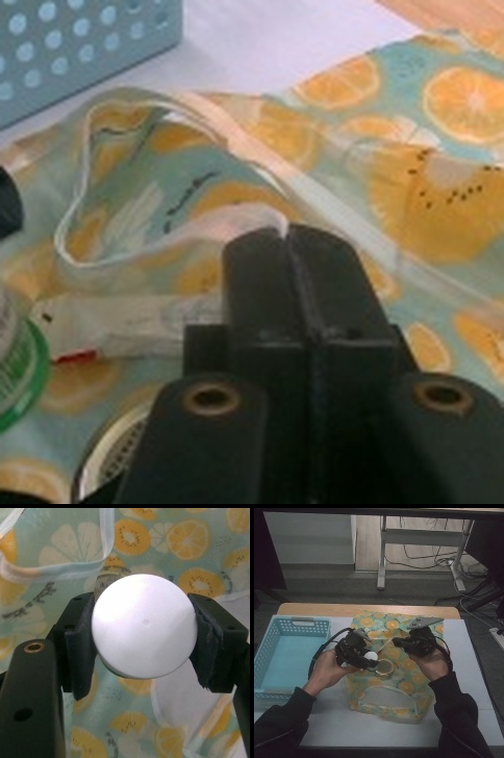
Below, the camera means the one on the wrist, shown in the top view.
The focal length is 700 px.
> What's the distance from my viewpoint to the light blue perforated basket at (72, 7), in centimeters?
That's 31.2 cm.
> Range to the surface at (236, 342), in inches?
Roughly 3.2 in from the viewpoint.
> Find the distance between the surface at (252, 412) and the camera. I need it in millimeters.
About 70 mm.
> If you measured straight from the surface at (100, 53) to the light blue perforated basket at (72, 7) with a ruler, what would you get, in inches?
Looks like 1.3 in.
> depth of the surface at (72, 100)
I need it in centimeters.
34.9 cm from the camera.
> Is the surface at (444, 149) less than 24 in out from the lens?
Yes.
